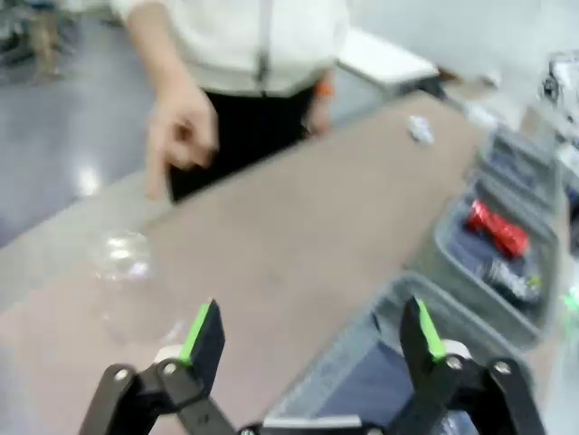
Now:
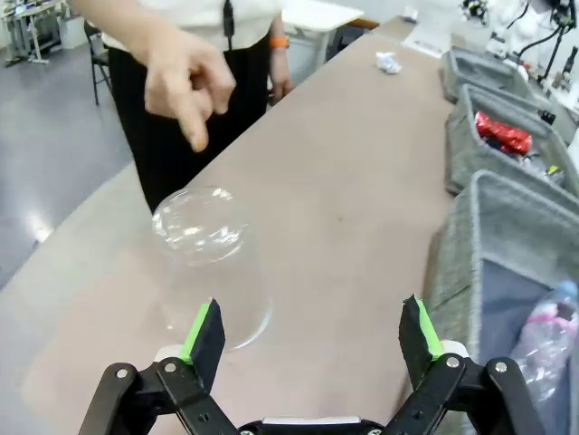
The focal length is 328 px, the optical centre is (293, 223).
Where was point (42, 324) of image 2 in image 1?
[61, 273]
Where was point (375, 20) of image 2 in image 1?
[460, 73]
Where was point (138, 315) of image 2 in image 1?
[99, 297]
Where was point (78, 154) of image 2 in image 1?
[143, 132]
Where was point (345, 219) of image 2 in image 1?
[283, 277]
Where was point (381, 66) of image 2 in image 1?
[415, 135]
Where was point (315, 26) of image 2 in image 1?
[376, 75]
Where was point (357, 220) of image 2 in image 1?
[294, 281]
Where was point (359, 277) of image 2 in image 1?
[267, 329]
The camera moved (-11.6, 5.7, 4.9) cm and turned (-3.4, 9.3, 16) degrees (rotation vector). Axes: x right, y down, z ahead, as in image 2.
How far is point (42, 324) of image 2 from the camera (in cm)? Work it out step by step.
Match in image 1: (61, 273)
Lens distortion: too large to triangulate
Depth ≈ 99.5 cm
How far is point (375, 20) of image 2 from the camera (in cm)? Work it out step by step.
Match in image 1: (460, 73)
Lens distortion: too large to triangulate
Depth ≈ 295.5 cm
